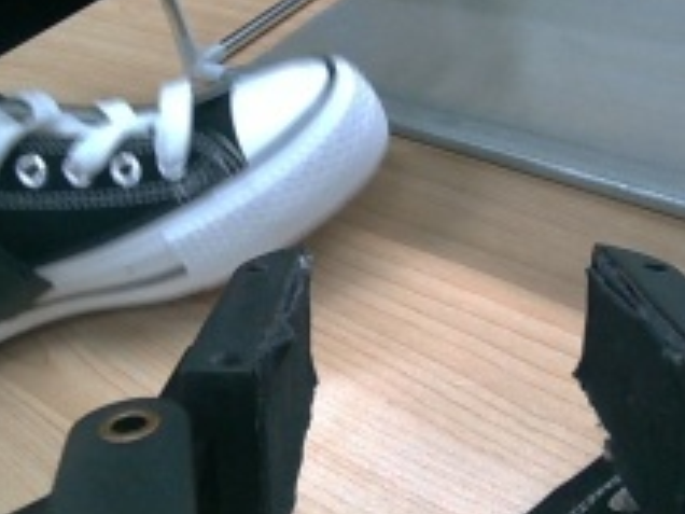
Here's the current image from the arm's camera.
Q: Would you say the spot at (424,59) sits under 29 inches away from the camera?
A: Yep.
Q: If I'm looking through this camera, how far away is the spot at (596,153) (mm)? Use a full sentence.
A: The depth of the spot at (596,153) is 300 millimetres.
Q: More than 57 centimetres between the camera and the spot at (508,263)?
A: Nope.
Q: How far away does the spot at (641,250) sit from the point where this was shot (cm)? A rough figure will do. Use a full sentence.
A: The camera is separated from the spot at (641,250) by 26 centimetres.
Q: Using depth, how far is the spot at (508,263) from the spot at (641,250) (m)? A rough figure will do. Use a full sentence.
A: The segment joining the spot at (508,263) and the spot at (641,250) has a length of 0.05 metres.
